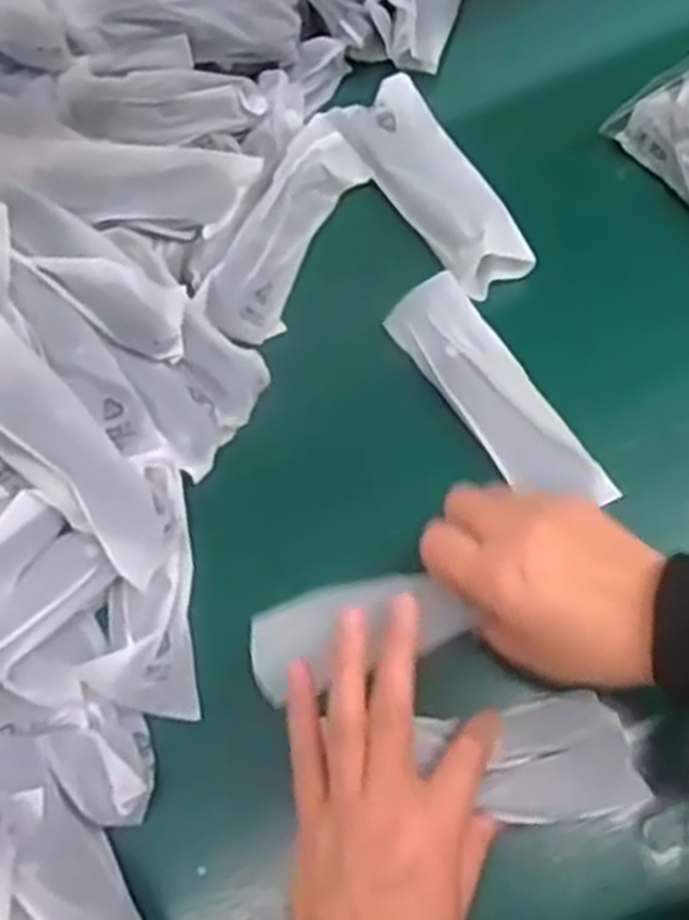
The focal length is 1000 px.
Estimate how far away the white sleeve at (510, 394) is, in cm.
55.1
